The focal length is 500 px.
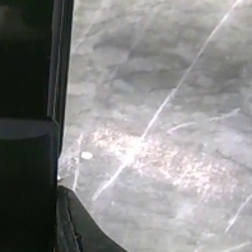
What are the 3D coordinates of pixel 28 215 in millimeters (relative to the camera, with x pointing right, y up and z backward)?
(-25, -23, -127)

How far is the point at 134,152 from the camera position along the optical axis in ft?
1.144

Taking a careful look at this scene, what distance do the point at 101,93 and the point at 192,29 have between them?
75 millimetres

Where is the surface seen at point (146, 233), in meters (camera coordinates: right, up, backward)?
(0.013, -0.073, -0.350)

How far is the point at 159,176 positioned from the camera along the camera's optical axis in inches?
13.48

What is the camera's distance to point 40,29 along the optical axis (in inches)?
4.75

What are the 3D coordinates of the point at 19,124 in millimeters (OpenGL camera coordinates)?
(-27, 0, -125)

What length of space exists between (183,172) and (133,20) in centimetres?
10.5

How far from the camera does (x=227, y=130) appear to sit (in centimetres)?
32.1

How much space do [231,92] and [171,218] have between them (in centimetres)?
9.0

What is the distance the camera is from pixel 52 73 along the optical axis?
12.5 cm

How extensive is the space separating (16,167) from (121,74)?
23.0 centimetres

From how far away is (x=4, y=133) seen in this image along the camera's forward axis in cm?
12.1

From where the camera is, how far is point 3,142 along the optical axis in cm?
12.0

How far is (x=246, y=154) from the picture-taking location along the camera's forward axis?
31.7cm

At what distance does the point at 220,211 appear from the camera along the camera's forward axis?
0.327m
